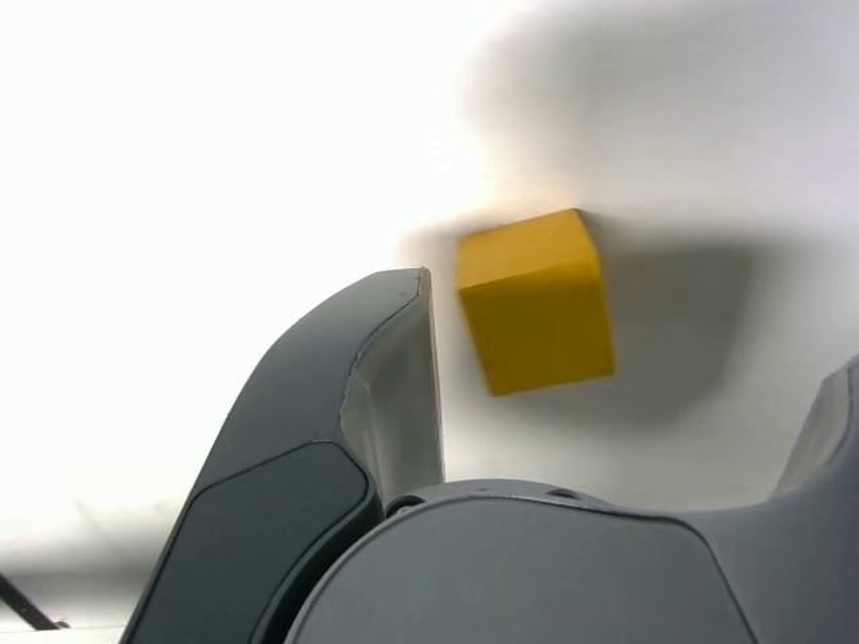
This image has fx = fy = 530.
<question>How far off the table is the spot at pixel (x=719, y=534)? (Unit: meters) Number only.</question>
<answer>0.133</answer>
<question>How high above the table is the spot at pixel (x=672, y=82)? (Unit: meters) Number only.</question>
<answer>0.000</answer>
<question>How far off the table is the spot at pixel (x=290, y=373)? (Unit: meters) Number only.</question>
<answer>0.103</answer>
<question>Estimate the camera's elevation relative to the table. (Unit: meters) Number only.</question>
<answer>0.171</answer>
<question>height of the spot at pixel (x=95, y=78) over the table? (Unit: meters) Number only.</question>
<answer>0.000</answer>
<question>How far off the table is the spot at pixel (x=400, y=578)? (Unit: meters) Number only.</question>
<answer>0.139</answer>
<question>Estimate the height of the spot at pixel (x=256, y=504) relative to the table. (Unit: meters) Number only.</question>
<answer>0.128</answer>
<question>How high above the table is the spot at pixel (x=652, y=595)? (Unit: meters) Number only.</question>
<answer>0.140</answer>
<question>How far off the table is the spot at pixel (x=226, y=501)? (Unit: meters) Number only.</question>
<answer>0.127</answer>
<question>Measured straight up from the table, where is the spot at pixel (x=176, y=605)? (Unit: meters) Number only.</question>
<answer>0.140</answer>
